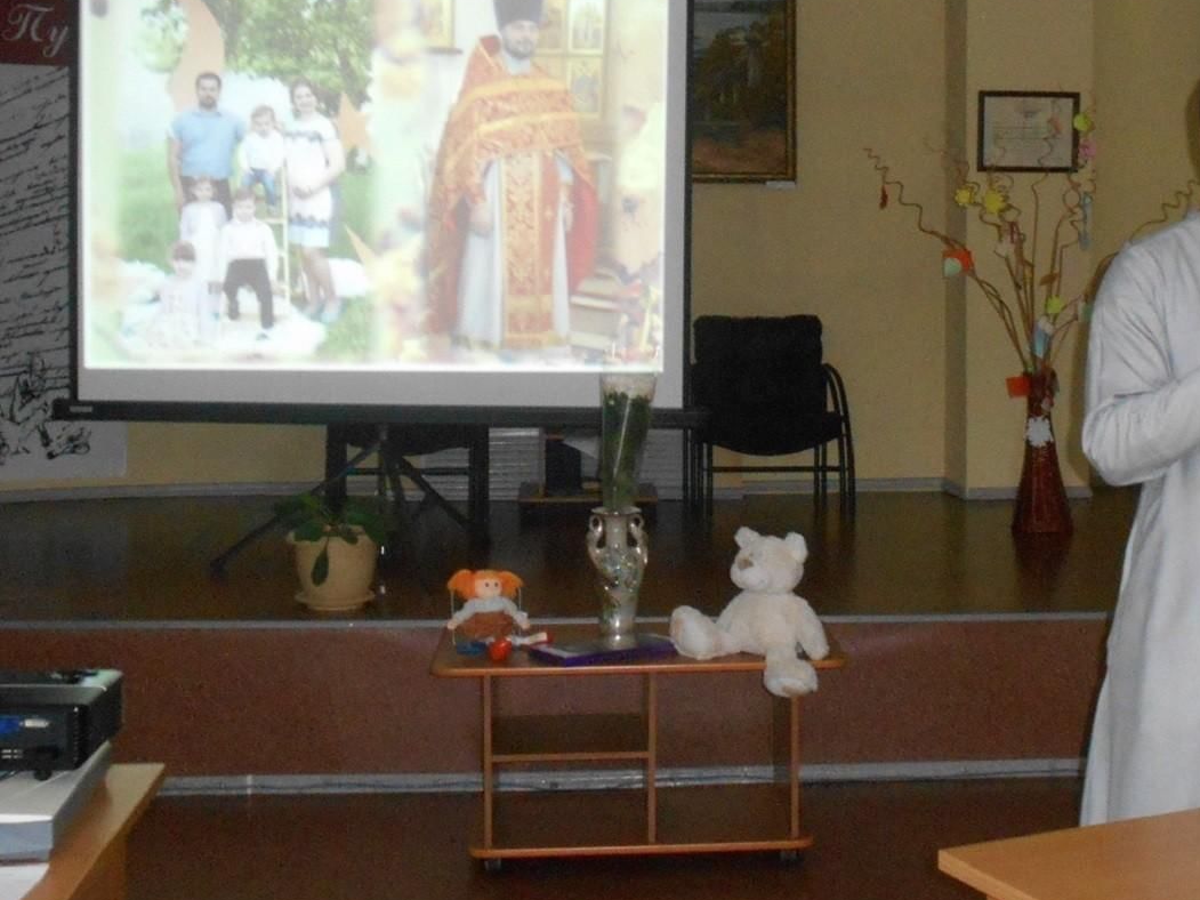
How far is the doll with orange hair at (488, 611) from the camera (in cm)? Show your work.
Edge pixels: (445, 626), (532, 626)
Physical size ~ 18.1 cm
Apparent size = 532 - 445 = 87 px
Focal length ~ 1690 px
Distance = focal length * physical size / apparent size = 1690 * 18.1 / 87 = 351.6 cm
